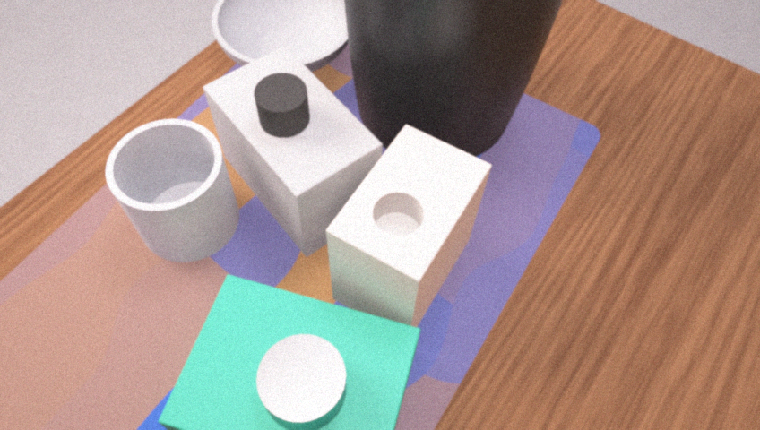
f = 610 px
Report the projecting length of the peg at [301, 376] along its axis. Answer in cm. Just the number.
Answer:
1.8
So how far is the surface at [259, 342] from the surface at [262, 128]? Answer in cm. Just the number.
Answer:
9.9
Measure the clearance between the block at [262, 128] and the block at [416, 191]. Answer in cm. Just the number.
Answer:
0.7
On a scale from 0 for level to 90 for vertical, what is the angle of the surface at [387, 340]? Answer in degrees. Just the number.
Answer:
0
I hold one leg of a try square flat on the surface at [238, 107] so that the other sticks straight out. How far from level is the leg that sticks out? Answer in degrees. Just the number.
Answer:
90
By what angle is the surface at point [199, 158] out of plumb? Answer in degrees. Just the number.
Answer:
0
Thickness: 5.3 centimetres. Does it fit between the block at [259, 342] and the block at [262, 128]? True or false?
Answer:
False
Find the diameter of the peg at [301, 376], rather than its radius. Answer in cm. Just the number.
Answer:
3.5
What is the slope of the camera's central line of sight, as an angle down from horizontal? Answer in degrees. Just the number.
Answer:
58
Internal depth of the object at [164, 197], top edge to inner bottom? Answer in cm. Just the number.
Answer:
4.9
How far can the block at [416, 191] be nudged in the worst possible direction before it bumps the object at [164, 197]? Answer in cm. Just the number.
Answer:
6.4
